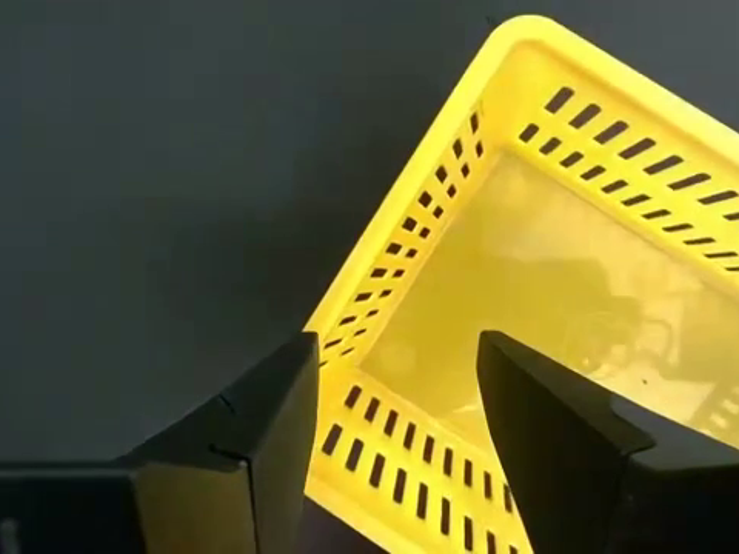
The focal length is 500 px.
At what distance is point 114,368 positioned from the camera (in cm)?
19.6

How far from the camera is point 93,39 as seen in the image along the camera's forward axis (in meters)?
0.173

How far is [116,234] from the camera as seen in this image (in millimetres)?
186

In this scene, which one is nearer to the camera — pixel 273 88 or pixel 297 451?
pixel 297 451

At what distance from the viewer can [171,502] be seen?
4.0 cm

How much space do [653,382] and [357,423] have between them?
0.349ft

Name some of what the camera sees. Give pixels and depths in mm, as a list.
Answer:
- yellow basket (598, 308): 174 mm

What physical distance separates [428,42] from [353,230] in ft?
0.234

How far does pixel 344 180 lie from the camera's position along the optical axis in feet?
0.603

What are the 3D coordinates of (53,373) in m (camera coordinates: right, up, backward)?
(-0.125, -0.038, -0.196)

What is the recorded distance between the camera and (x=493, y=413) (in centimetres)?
9.8

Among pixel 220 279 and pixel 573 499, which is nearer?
pixel 573 499

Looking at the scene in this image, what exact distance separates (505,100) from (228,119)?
101mm

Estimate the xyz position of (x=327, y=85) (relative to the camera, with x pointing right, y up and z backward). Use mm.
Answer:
(-15, 68, -178)

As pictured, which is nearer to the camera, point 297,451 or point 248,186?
point 297,451

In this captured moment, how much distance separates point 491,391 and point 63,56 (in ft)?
0.594

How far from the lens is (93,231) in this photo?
7.29 inches

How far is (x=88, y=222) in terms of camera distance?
18.5 centimetres
